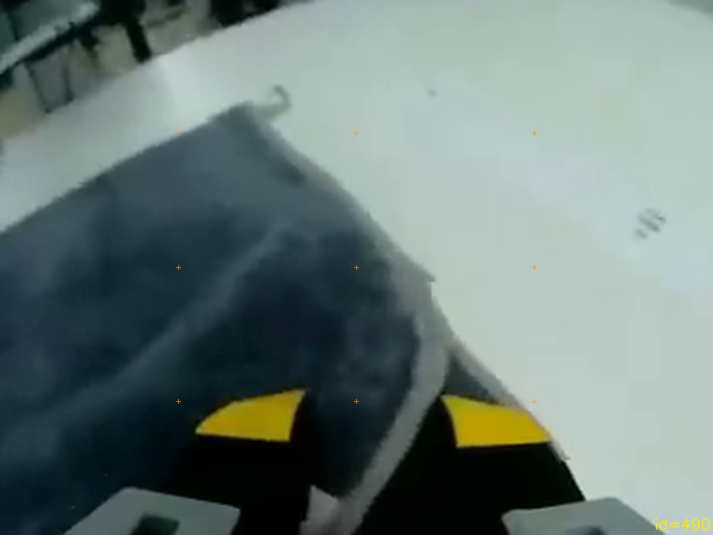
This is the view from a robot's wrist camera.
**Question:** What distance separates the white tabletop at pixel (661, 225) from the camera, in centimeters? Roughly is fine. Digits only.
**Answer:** 19

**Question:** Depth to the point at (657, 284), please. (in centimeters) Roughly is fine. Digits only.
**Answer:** 17

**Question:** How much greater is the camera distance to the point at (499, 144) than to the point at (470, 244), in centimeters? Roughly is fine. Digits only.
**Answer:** 5

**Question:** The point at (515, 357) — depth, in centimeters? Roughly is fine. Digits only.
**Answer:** 16

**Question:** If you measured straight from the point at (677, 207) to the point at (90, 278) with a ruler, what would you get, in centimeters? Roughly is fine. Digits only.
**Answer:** 35

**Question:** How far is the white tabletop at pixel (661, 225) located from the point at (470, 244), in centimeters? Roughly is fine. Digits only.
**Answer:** 11

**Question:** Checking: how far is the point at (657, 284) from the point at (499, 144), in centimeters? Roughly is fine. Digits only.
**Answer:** 14

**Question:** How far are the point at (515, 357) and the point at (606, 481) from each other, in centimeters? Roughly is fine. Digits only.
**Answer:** 6

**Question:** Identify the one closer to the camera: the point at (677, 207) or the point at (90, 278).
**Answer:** point at (677, 207)

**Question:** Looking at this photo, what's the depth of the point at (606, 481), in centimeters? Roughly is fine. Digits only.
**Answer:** 12

